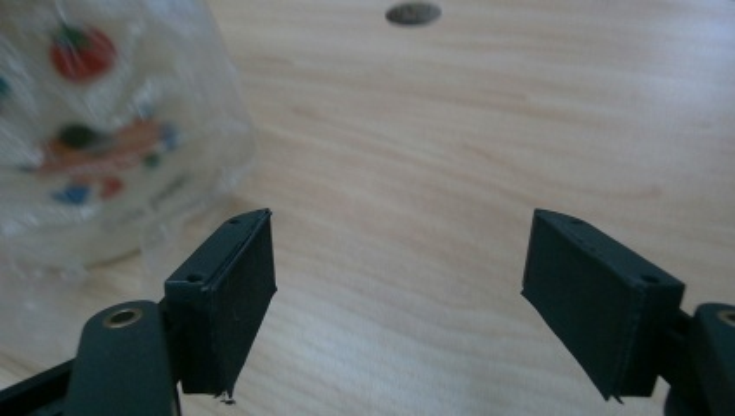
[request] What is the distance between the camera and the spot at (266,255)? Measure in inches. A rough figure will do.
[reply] approximately 4 inches
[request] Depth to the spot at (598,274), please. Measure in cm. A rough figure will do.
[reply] approximately 7 centimetres
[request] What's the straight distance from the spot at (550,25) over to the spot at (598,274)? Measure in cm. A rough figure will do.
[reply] approximately 28 centimetres
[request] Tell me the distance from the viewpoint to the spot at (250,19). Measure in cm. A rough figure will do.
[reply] approximately 35 centimetres
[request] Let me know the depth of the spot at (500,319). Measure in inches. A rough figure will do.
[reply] approximately 6 inches
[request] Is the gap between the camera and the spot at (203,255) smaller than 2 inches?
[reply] no
